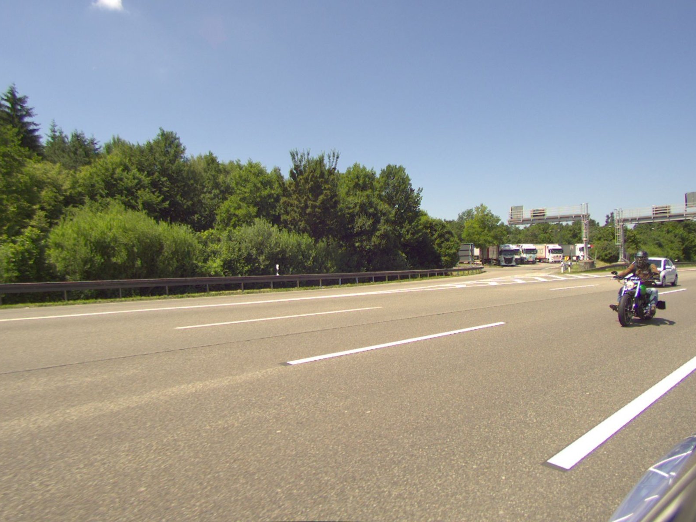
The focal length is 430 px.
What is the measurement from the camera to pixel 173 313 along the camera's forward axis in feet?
35.9

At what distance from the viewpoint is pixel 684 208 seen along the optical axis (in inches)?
2083

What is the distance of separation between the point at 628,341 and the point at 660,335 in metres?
1.20

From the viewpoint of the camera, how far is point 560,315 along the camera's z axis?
11.3 m

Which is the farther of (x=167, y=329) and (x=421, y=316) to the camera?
(x=421, y=316)

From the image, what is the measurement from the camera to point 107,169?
34995 mm

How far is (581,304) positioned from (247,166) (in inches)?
1102

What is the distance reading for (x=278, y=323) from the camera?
9196 millimetres

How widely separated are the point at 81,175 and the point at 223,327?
32.4m

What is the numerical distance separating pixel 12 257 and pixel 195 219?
22.0 m

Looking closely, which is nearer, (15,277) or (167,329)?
(167,329)

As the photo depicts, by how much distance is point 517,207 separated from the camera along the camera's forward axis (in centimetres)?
5747

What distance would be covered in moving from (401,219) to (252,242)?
21253 millimetres

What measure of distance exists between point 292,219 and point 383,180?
1516 cm

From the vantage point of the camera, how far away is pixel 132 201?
34.8 meters

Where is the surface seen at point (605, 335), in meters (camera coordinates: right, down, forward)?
(4.88, 1.35, 8.61)

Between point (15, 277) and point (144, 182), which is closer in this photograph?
point (15, 277)

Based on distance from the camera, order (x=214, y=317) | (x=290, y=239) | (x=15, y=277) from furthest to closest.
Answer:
1. (x=290, y=239)
2. (x=15, y=277)
3. (x=214, y=317)

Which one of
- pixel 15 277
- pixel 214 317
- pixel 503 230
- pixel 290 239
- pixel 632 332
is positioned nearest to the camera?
pixel 632 332

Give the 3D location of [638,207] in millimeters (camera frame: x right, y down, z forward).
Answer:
(35852, -6399, 56333)

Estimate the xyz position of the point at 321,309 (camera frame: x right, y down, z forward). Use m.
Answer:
(-0.76, 1.29, 12.04)

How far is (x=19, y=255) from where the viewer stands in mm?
18854

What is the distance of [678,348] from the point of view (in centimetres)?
750
